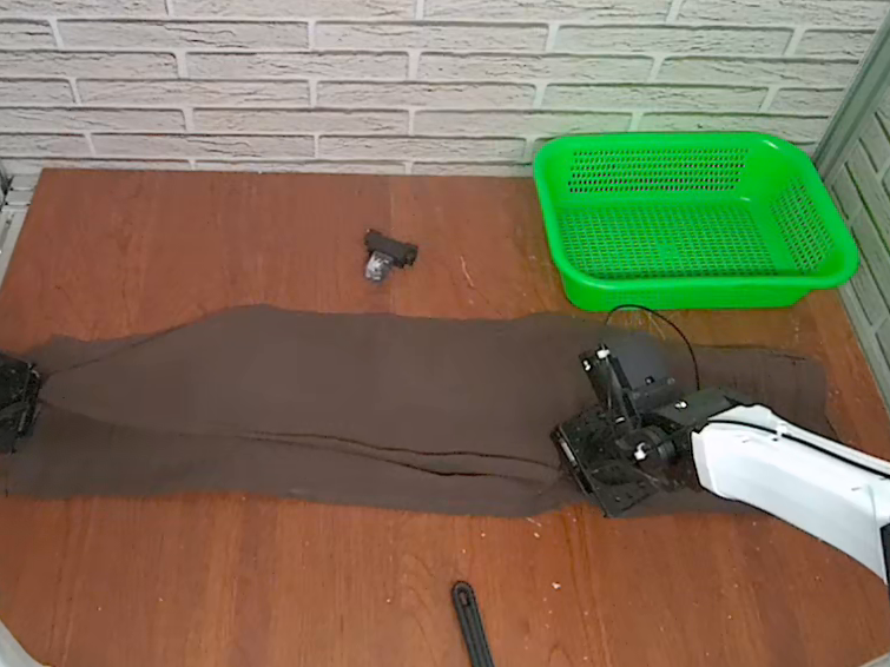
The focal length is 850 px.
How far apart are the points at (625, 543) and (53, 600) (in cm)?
59.7
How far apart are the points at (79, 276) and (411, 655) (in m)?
0.639
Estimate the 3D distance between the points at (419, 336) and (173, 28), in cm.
50.0
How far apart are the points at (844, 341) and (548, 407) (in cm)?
42.6
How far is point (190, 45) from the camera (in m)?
1.105
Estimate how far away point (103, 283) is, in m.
1.129
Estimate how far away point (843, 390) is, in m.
1.043
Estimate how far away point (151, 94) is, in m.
1.169
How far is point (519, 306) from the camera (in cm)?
111.3
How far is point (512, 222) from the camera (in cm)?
121.2
